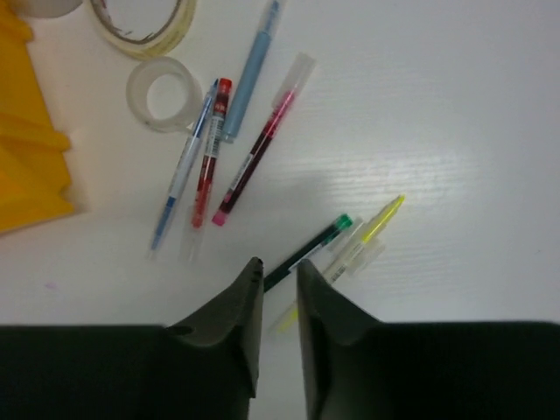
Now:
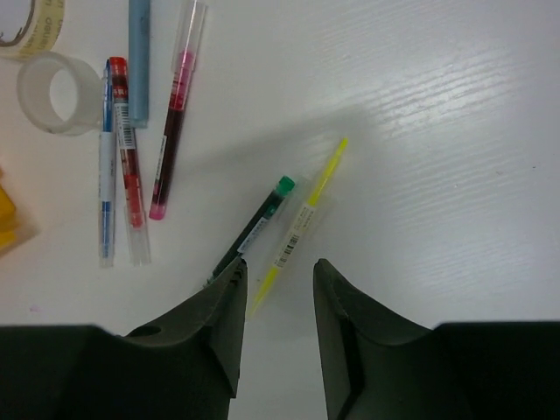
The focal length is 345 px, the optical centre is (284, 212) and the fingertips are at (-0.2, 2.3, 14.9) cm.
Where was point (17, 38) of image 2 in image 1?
[145, 39]
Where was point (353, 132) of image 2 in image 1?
[410, 192]
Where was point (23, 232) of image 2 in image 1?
[69, 207]
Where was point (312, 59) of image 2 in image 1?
[390, 127]
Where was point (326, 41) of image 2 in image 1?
[402, 116]
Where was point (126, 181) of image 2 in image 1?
[200, 184]
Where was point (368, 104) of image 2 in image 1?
[426, 173]
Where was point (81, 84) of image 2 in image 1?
[192, 94]
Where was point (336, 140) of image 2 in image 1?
[394, 195]
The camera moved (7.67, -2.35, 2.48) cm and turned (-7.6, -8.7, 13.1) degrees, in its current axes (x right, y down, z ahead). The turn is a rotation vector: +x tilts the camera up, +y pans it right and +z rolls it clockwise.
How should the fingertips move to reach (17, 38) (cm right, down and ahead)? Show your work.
Match in image 1: (145, 39)
Lens distortion: small
Corrected for the turn = (145, 39) rotated by (7.6, 8.7, -13.1) degrees = (155, 22)
Shift in x = 155 − 17 = 138 px
Pixels from centre = 155 − 284 = -129 px
Depth = (focal length × move right − pixels from centre × move ahead) / shift = (345 × 7.67 − (-129) × 2.48) / 138 = (2646.15 − (-319.92)) / 138 = 2966.07 / 138 = 21.5 cm
Right of the camera ≈ -16.8 cm
Down from the camera ≈ -11.0 cm
Offset = (right, down, depth) − fingertips = (-16.8, -11.0, 21.5) − (-0.2, 2.3, 14.9) = (-16.6, -13.3, 6.6) cm
Between the fingers? no
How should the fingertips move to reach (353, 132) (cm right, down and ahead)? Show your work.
Match in image 1: (410, 192)
Lens distortion: small
Corrected for the turn = (410, 192) rotated by (7.6, 8.7, -13.1) degrees = (462, 105)
Shift in x = 462 − 353 = 109 px
Pixels from centre = 462 − 284 = 178 px
Depth = (focal length × move right − pixels from centre × move ahead) / shift = (345 × 7.67 − 178 × 2.48) / 109 = (2646.15 − 441.44) / 109 = 2204.71 / 109 = 20.2 cm
Right of the camera = (x − centre x) × depth / focal length = (353 − 284) × 20.2 / 345 = 4.0 cm
Down from the camera = (y − centre y) × depth / focal length = (132 − 212) × 20.2 / 345 = -4.7 cm
Offset = (right, down, depth) − fingertips = (4.0, -4.7, 20.2) − (-0.2, 2.3, 14.9) = (4.2, -7.0, 5.3) cm
Between the fingers? no
